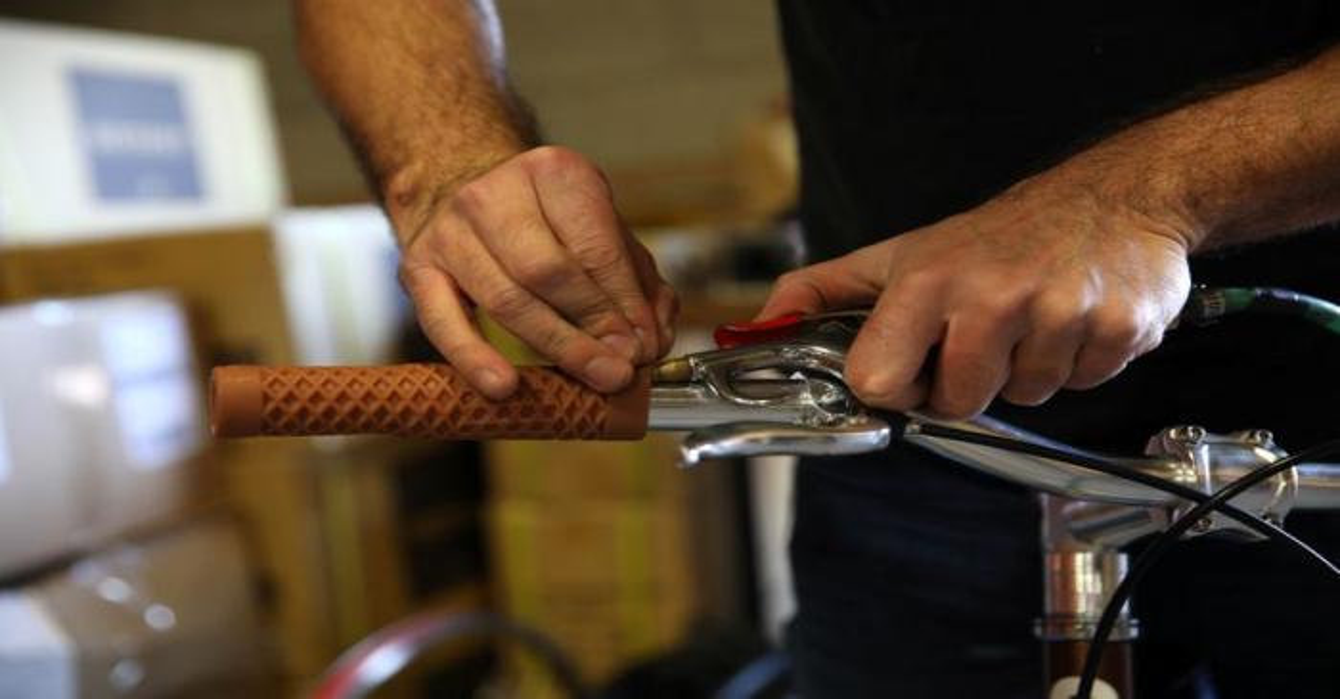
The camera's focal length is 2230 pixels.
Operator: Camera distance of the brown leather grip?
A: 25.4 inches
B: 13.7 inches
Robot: A
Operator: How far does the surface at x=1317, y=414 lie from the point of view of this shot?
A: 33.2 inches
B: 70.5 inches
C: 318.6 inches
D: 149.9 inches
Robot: A
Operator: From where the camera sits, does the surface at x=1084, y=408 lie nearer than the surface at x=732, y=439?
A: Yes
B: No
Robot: B
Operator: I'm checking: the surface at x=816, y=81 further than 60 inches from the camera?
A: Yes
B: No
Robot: B
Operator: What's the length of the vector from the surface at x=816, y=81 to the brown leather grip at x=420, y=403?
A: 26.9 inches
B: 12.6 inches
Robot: B
